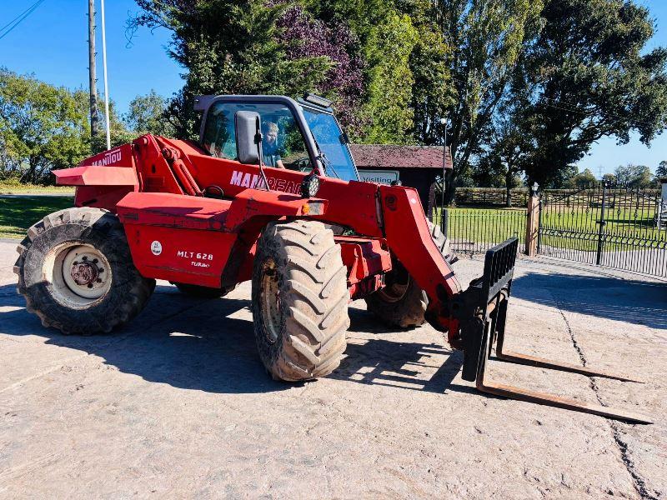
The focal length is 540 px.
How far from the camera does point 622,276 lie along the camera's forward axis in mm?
11898

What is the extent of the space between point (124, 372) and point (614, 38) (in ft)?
152

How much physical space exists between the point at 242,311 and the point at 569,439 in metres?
4.57

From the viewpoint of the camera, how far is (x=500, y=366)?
5277mm

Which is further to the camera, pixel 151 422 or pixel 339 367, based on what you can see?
pixel 339 367

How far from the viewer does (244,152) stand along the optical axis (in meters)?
4.91

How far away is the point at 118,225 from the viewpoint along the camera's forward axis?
5855 mm

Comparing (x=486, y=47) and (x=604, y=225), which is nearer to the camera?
(x=604, y=225)

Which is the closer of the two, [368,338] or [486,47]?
[368,338]

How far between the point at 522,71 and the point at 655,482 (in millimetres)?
40500

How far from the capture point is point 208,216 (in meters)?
5.15

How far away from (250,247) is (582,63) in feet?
134

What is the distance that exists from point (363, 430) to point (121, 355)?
8.93 feet

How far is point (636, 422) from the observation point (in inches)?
159

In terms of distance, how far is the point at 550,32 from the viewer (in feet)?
136

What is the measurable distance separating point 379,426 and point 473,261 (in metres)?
10.2

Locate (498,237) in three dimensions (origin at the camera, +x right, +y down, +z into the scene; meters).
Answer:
(6.31, -0.46, 20.62)

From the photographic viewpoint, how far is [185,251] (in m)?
5.32

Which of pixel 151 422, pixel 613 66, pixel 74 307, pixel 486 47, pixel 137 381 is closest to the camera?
pixel 151 422

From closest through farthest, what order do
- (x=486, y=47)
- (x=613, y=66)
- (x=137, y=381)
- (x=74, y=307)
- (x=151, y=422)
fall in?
(x=151, y=422) → (x=137, y=381) → (x=74, y=307) → (x=486, y=47) → (x=613, y=66)

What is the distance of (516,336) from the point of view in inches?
258

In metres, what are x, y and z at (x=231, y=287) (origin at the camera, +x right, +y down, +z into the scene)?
(-1.11, 0.41, 5.84)

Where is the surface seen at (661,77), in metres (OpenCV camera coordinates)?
(24.84, -13.10, 40.78)
